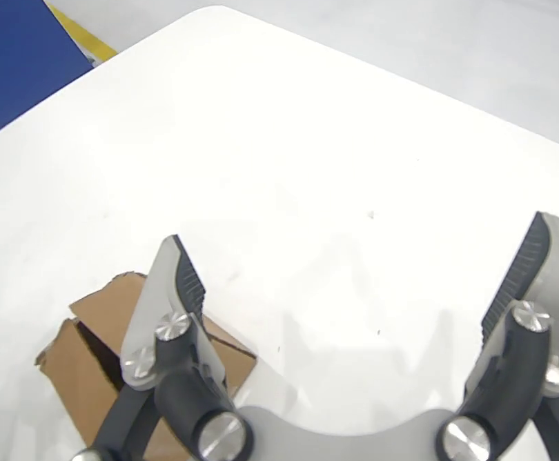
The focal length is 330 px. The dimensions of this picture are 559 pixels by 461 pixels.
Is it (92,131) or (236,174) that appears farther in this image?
(92,131)

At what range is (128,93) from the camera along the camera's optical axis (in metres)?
0.495

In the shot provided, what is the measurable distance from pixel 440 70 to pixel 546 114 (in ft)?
1.537

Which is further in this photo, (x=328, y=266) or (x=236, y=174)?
(x=236, y=174)

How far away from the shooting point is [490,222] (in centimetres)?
26.5

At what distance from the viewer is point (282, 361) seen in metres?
0.255

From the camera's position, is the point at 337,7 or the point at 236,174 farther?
the point at 337,7

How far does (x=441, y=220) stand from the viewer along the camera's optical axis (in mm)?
278

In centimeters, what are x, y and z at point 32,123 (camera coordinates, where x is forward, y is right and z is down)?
(51.0, -35.3, -15.5)

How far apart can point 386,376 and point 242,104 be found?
351 mm

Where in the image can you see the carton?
(87,350)

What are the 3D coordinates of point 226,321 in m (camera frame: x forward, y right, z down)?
(0.282, -0.041, 0.074)

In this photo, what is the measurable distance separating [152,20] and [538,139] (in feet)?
8.214

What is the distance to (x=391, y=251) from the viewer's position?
27.6 cm

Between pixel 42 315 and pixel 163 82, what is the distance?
13.18 inches

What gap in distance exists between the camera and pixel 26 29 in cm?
113.0

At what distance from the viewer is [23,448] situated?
0.271 m

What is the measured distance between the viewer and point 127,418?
83 millimetres
